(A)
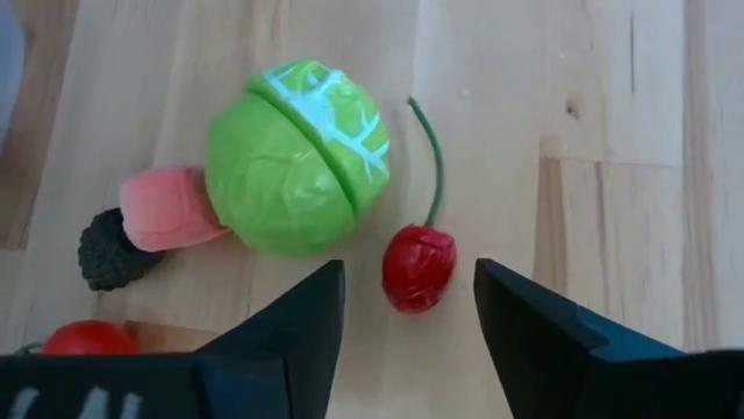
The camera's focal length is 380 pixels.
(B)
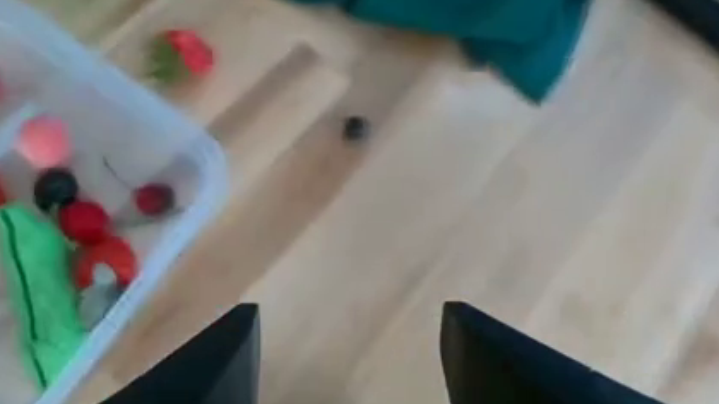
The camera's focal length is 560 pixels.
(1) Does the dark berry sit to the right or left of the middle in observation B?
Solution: left
